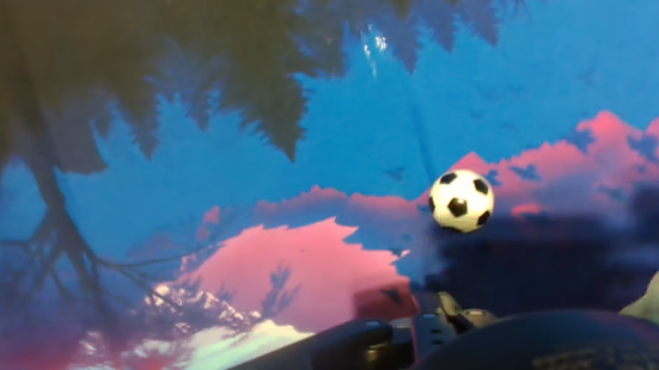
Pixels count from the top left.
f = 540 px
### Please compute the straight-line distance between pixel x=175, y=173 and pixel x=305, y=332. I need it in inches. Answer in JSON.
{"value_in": 5.1}

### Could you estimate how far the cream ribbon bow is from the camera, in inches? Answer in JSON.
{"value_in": null}

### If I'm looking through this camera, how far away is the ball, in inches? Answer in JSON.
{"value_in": 11.3}

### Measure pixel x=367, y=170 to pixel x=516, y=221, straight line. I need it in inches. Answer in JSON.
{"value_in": 3.6}

